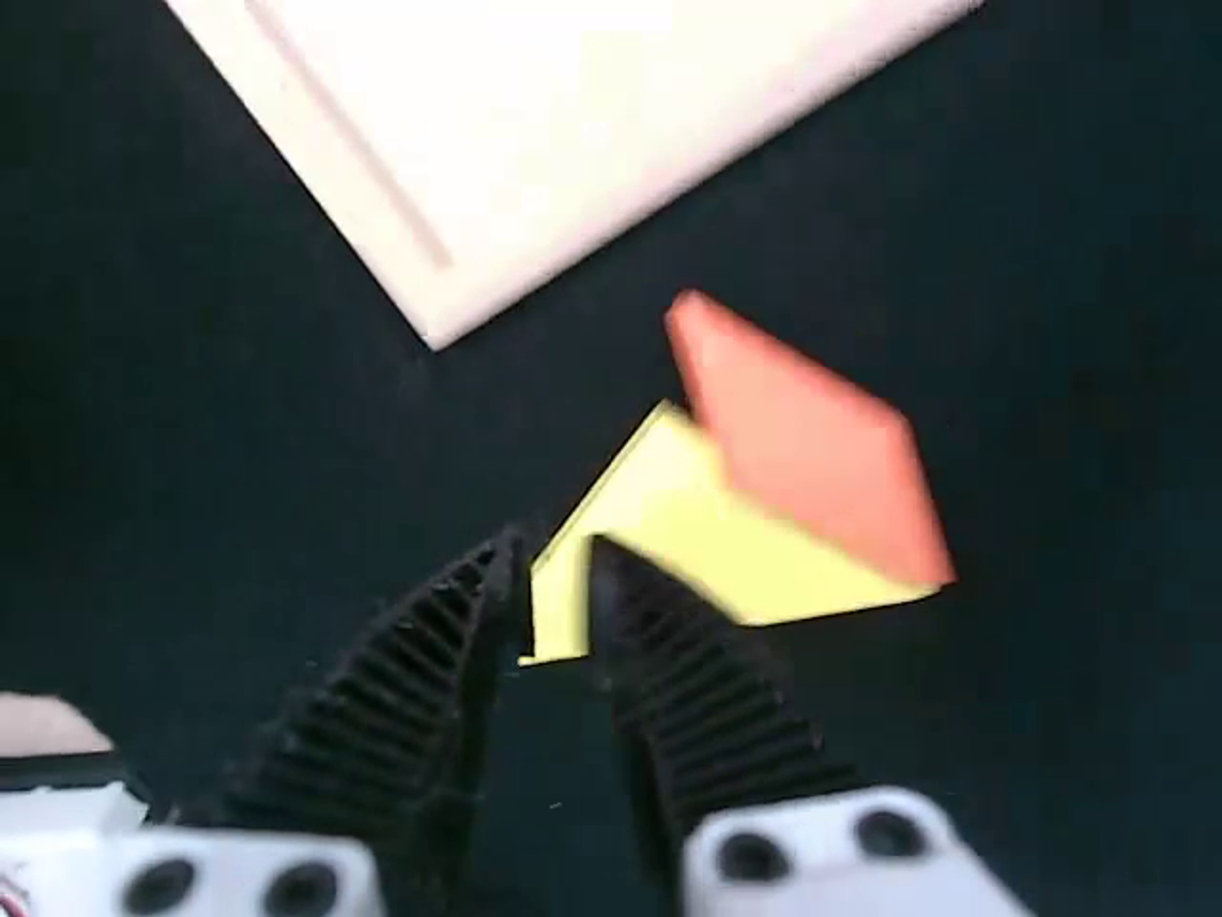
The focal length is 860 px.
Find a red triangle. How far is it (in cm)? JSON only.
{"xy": [821, 449], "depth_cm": 17.2}
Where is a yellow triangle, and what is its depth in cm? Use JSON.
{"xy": [663, 501], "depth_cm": 17.3}
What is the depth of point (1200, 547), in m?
0.190
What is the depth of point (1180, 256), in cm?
16.6
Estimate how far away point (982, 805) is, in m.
0.211
